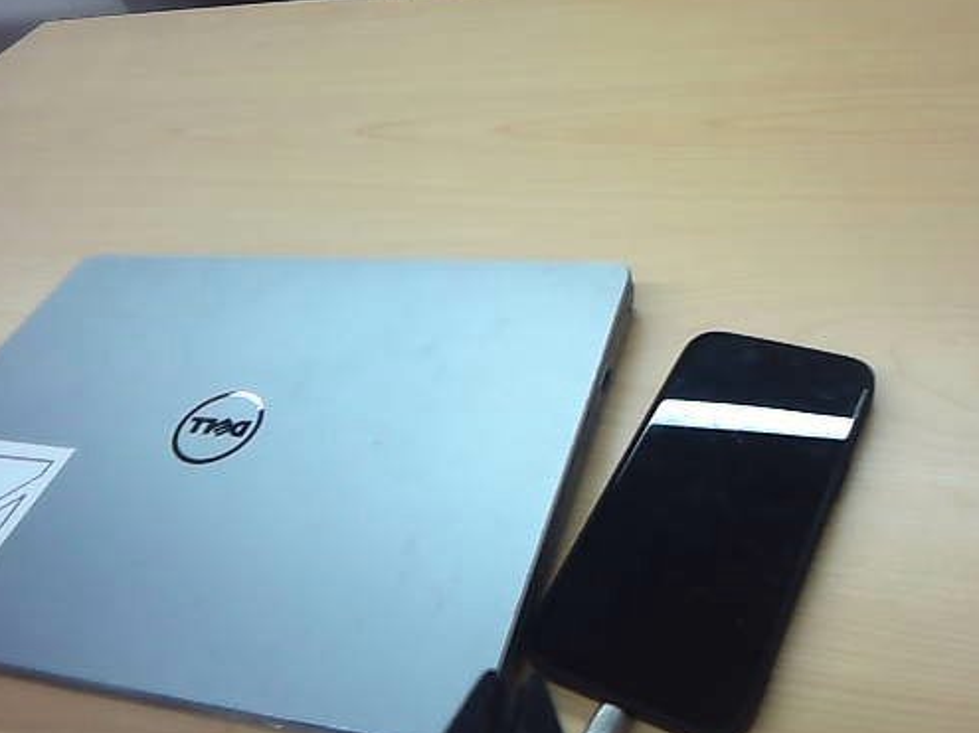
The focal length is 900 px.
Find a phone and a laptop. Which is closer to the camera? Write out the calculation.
Phone: pixel (661, 617), depth ≈ 29.9 cm
Laptop: pixel (293, 522), depth ≈ 34.6 cm
Compare the depths: 29.9 < 34.6
Answer: phone
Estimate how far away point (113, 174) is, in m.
0.626
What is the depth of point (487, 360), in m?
0.389
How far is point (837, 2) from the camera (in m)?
0.607
